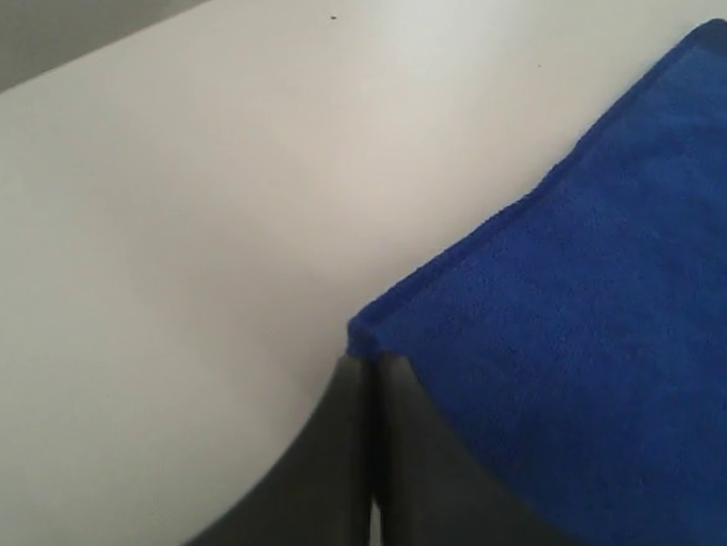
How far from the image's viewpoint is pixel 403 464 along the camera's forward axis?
80 mm

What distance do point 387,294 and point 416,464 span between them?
12.6 centimetres

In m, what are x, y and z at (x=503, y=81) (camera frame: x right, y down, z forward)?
(0.063, -0.087, 0.273)

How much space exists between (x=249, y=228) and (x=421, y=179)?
0.228 feet

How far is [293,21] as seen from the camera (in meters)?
0.277

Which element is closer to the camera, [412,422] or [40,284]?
[412,422]

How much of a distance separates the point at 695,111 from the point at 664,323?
118 mm

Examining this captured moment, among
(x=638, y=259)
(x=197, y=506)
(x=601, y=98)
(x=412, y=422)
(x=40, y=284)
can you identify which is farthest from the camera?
(x=601, y=98)

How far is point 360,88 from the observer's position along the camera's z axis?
260mm

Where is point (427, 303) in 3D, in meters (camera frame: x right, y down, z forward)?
(0.021, 0.010, 0.206)

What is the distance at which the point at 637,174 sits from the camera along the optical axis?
251mm

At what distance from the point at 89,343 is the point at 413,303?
0.333 feet

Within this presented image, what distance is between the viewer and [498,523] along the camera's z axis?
67mm

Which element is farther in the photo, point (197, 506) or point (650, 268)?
point (650, 268)

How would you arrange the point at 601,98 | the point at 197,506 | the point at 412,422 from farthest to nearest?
the point at 601,98
the point at 197,506
the point at 412,422

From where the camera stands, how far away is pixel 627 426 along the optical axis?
192 mm

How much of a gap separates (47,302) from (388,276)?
109 millimetres

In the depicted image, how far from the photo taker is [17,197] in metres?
0.212

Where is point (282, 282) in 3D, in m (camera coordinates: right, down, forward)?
(-0.027, 0.003, 0.206)

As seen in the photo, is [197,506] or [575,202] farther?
[575,202]

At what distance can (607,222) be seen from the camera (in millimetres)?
236

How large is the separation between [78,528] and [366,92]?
0.188 meters

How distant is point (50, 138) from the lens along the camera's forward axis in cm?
22.7
